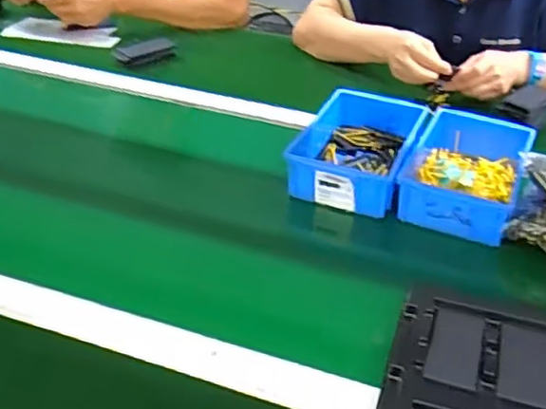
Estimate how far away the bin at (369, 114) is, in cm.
79.2
